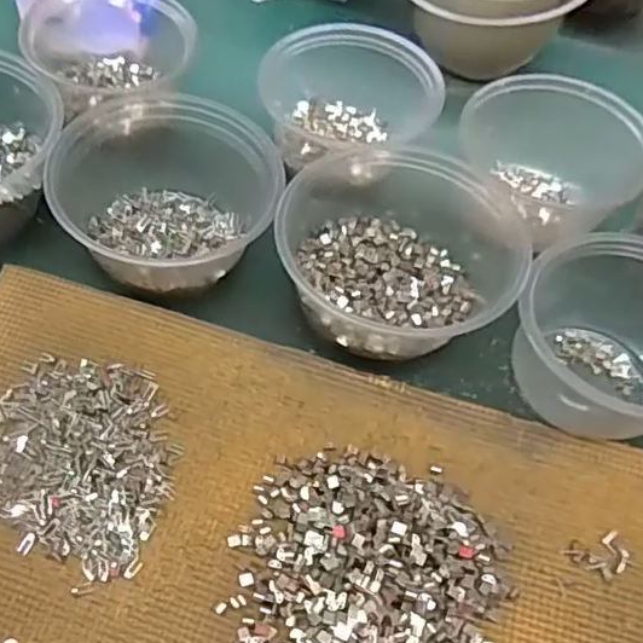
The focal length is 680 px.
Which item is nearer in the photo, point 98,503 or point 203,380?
point 98,503

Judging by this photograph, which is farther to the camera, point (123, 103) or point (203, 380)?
point (123, 103)

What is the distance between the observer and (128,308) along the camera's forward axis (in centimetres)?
40.2

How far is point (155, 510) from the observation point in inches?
13.00

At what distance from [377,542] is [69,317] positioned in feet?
0.718

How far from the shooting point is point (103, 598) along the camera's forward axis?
11.82 inches

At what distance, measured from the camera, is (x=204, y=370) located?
0.390 metres

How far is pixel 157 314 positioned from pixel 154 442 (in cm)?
8.5

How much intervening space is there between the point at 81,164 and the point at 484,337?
10.55 inches

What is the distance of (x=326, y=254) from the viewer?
0.434m

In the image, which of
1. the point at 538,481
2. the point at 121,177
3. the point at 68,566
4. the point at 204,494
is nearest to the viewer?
the point at 68,566

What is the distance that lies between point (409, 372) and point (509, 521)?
10.4 centimetres

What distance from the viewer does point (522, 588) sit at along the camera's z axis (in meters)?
0.343

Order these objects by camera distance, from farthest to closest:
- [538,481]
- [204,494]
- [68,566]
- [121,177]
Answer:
1. [121,177]
2. [538,481]
3. [204,494]
4. [68,566]

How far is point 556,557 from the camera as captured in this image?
1.172 feet

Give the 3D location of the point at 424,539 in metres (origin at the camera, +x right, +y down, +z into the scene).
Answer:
(0.050, 0.108, 0.340)

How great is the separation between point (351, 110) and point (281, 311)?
0.172 meters

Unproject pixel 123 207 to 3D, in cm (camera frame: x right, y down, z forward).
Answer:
(-12.9, -7.4, 44.6)

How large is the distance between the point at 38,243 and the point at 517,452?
0.321m

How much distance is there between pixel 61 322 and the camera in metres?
0.392

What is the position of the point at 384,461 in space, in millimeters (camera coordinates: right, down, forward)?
(33, 76, 373)

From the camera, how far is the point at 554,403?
42.1 cm
